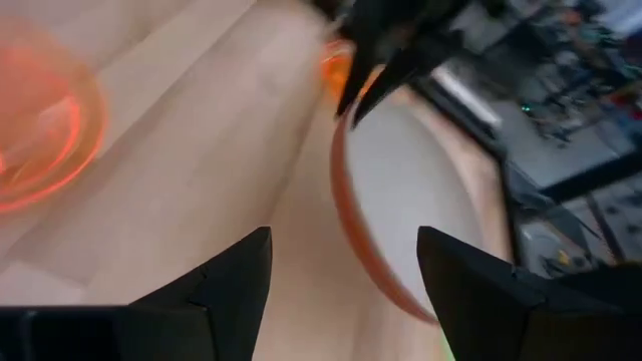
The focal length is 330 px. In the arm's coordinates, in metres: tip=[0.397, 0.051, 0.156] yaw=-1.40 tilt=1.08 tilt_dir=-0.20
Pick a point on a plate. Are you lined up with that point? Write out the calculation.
Plate: pixel (411, 191)
Spot straight below the gripper: (199, 322)
Offset right in the image ≈ 0.153 m
Offset up in the image ≈ 0.124 m
Image right, in the arm's axes = (cos(yaw), sin(yaw)) = (cos(-1.40), sin(-1.40)) = (0.170, -0.985)
Image up, in the arm's axes = (-sin(yaw), cos(yaw)) = (0.985, 0.170)
Move = offset right × image right + offset up × image up = 0.153 × (0.170, -0.985) + 0.124 × (0.985, 0.170) = (0.148, -0.130) m
Goal = tip + move = (0.397, 0.051) + (0.148, -0.130) = (0.545, -0.079) m
Length of the move = √(0.148² + (-0.130)²) = 0.197 m
Lined up (within 0.02 m)? 0.197 ≥ 0.02, so no
